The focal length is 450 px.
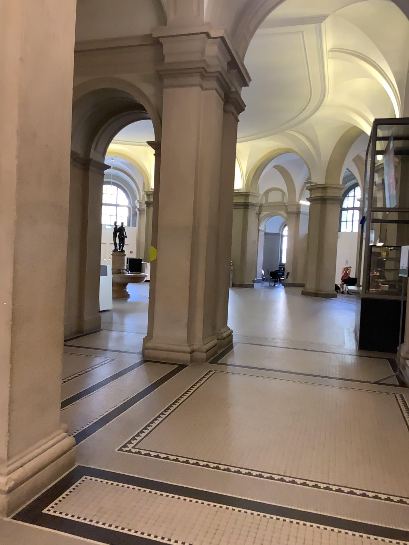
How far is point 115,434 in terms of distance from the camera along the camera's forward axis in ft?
12.5

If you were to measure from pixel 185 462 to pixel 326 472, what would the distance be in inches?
40.9

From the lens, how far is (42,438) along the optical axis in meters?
2.99

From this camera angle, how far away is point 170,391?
497cm

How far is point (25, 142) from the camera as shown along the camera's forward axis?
278cm

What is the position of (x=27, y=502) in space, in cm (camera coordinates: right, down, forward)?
(-106, 142, 273)

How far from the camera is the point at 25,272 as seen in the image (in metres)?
2.75

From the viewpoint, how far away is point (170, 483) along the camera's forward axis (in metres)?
3.07

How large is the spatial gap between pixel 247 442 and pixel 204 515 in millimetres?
1117

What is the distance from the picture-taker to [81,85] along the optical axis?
3.35 metres

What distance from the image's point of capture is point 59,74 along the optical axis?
292 centimetres

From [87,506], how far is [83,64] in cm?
298

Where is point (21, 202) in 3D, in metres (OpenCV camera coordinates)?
(-1.09, -0.39, 2.72)

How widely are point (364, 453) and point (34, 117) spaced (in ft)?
11.6

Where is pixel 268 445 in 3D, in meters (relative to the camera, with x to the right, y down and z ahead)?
(0.54, 1.48, 3.76)

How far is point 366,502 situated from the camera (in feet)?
9.72
